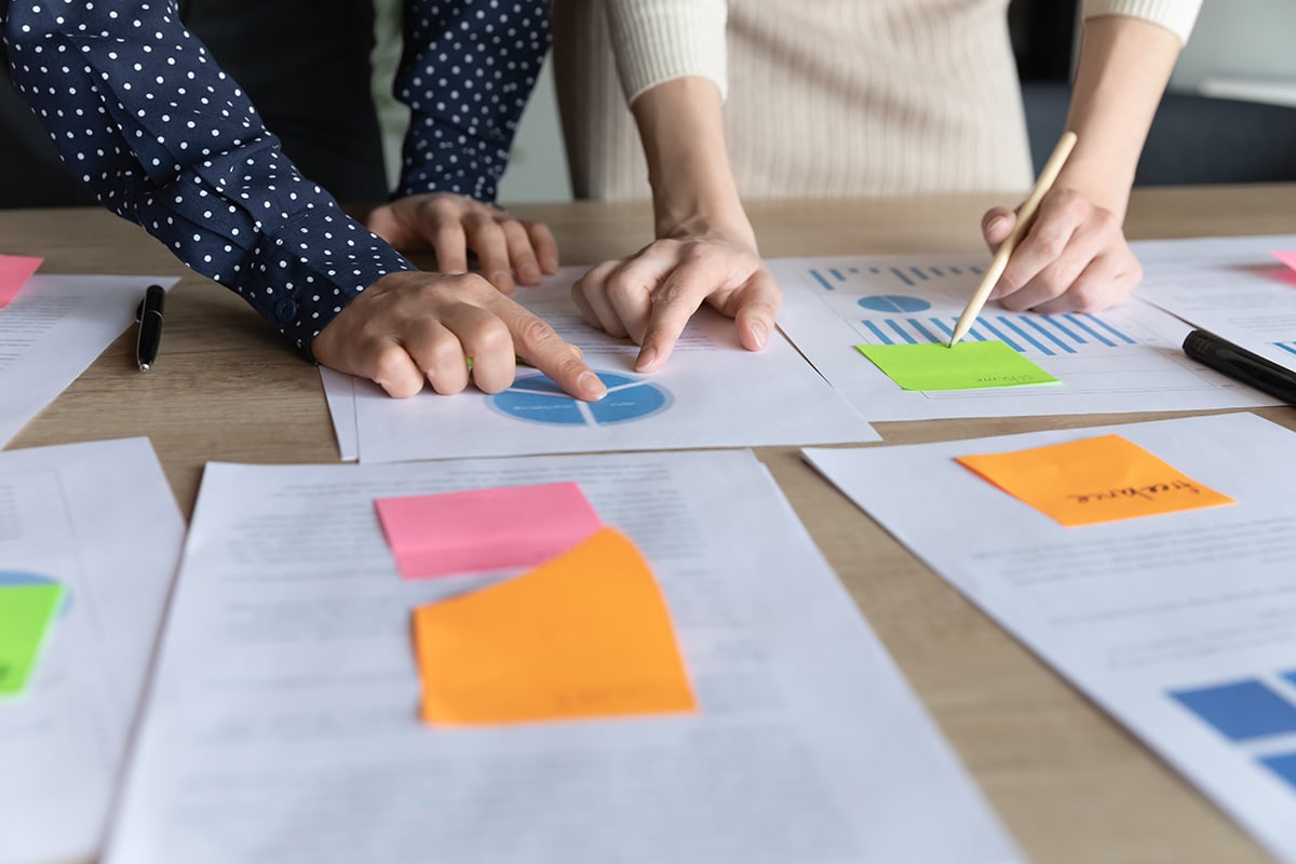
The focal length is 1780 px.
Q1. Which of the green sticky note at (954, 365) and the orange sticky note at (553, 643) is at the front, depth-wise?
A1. The orange sticky note.

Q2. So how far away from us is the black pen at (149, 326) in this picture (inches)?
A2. 31.2 in.

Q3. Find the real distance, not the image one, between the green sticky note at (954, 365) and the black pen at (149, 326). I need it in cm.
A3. 35.8 cm.

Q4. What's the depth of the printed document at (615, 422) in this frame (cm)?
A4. 71.5 cm.

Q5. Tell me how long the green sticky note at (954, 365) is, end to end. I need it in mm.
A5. 87 mm.

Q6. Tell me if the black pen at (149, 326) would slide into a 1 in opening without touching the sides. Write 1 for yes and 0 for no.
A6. 1

